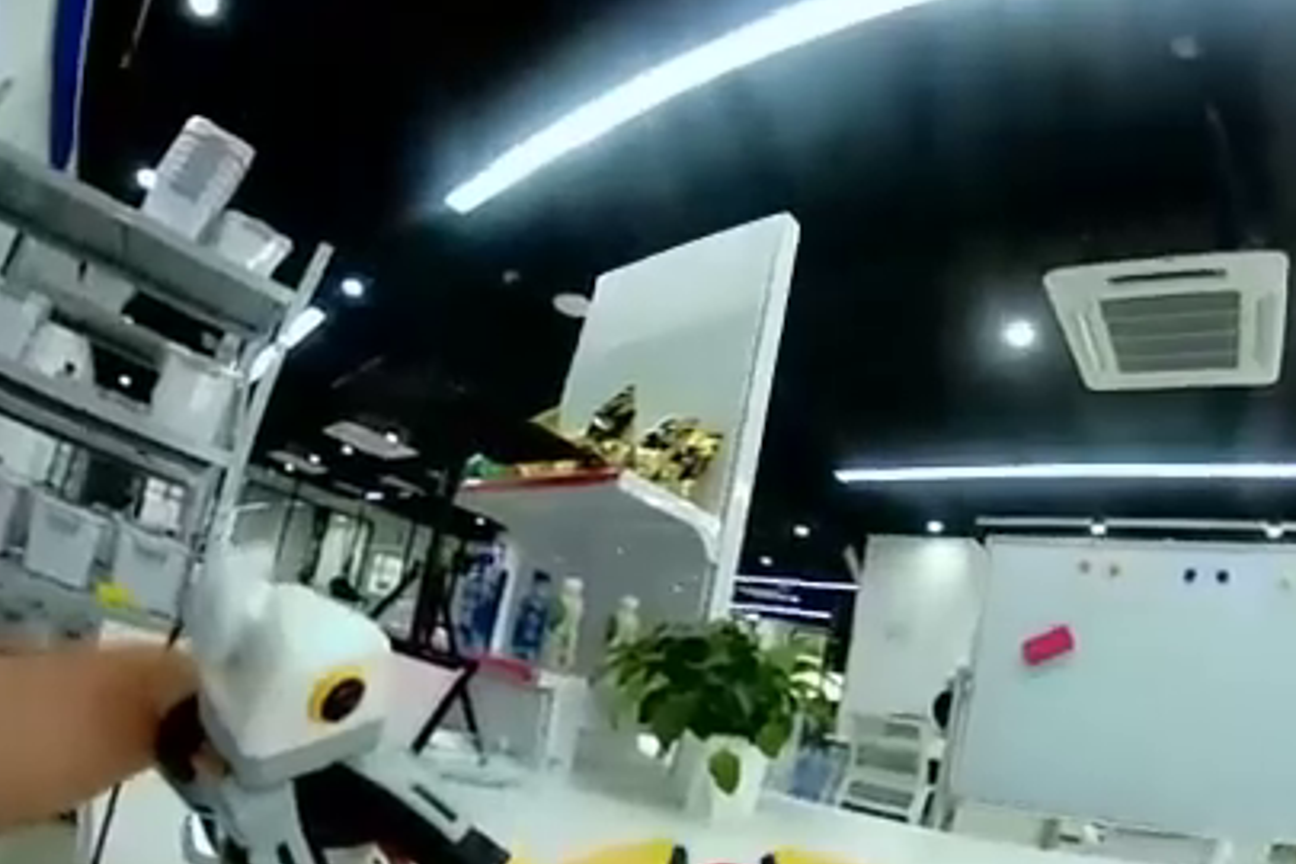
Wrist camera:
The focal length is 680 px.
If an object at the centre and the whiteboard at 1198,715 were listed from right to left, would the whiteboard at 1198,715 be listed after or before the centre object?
Before.

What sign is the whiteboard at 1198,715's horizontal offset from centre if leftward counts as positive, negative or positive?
Negative.

